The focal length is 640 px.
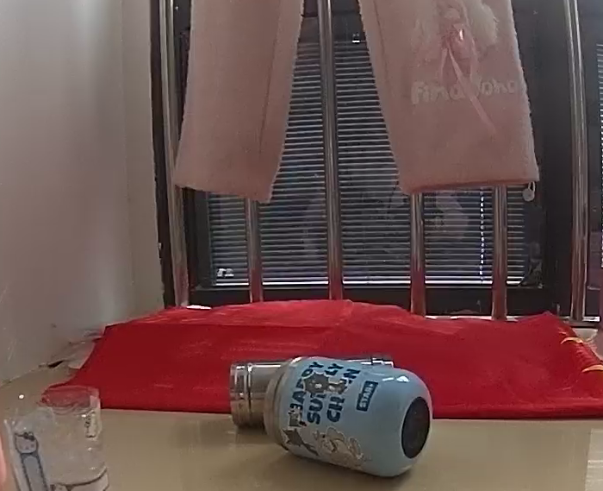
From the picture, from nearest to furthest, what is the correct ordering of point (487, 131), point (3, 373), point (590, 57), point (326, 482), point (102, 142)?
1. point (326, 482)
2. point (3, 373)
3. point (487, 131)
4. point (590, 57)
5. point (102, 142)

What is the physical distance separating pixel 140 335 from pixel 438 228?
20.29 inches

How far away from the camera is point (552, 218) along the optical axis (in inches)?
39.68

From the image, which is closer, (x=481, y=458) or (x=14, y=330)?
(x=481, y=458)

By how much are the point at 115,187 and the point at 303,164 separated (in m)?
0.340

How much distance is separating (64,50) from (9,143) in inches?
8.48

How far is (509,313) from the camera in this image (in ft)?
3.419

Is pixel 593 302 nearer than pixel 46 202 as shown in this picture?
No

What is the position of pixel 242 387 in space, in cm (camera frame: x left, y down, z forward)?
(5.2, 12.5, 55.5)

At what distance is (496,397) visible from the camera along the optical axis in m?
0.614

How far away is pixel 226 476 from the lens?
0.473 meters

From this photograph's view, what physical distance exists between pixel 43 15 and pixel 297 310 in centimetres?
58.9

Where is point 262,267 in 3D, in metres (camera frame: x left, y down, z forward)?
(0.063, 0.036, 1.037)

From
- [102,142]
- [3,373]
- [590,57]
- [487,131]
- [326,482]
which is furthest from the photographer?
[102,142]

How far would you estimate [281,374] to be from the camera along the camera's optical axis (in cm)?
50.0

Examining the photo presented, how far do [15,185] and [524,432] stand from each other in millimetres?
703

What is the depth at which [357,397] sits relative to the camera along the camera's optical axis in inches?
17.59

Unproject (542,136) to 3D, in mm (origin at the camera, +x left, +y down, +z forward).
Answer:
(-387, -186, 986)

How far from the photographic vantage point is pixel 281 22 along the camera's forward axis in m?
0.919

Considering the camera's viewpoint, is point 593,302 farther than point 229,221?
No

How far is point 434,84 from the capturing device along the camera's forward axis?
865 millimetres

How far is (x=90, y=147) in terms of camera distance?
1.022 metres

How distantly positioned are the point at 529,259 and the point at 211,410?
658 mm
